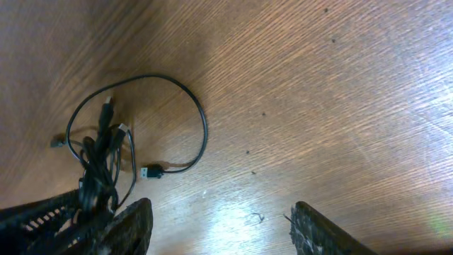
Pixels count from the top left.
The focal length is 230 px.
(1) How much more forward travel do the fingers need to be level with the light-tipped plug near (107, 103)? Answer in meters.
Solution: 0.177 m
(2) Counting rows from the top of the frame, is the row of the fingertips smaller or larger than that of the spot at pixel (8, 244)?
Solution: Smaller
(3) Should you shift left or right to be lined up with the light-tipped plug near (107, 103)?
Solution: Left
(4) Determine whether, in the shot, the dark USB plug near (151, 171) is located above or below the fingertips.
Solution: Above
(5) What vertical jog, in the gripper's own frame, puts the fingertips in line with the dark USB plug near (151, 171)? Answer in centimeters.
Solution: 9.3 cm down
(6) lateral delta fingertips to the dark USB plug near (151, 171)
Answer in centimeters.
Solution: 8.9 cm to the left
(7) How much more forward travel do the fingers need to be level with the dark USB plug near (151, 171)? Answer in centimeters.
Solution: 15.7 cm
